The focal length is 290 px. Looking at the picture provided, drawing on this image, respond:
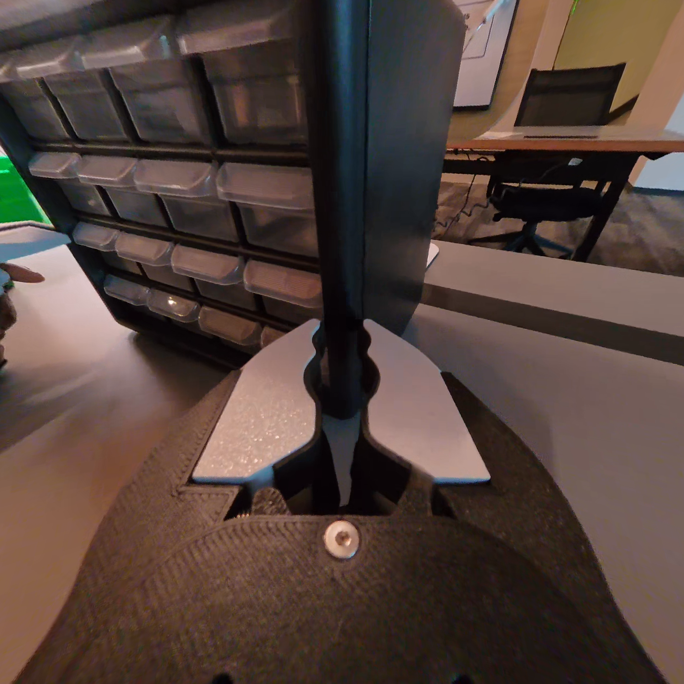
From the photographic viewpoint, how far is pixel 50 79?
15.1cm

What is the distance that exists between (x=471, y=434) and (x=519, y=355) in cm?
21.3

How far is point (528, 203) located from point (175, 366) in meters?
1.870

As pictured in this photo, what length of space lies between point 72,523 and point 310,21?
244mm

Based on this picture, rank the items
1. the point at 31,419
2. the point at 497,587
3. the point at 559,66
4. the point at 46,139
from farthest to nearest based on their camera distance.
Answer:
the point at 559,66, the point at 31,419, the point at 46,139, the point at 497,587

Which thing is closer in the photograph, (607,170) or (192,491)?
(192,491)

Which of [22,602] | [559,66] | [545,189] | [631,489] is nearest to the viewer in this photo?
[22,602]

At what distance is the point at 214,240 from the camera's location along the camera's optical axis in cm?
16.7

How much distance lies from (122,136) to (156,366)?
168 mm

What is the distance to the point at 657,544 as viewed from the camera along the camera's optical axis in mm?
141

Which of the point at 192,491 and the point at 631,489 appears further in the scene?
the point at 631,489

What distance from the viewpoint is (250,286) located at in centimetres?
16.0

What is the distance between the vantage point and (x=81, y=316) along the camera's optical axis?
31.7 cm

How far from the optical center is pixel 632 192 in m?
3.215

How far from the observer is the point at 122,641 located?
39mm

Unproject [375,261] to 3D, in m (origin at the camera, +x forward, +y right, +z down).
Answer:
(0.142, 0.016, -0.040)

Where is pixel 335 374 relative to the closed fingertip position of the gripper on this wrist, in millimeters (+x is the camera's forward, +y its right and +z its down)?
(21, -4, 27)

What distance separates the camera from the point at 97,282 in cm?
25.3

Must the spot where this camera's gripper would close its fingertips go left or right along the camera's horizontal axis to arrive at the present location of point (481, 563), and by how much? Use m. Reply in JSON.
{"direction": "right", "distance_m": 0.023}

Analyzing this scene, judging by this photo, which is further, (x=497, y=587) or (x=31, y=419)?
(x=31, y=419)

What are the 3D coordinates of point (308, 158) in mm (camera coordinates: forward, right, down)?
(111, -13, -71)

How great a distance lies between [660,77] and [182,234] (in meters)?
5.367

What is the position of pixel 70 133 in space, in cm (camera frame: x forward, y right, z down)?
(17.1, -16.2, -12.4)

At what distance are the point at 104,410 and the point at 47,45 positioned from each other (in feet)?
0.689

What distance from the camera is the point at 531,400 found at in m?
0.211

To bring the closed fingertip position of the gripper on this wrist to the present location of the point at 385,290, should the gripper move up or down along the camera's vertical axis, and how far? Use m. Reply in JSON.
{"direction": "up", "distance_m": 0.022}

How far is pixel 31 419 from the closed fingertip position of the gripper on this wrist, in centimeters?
24.5
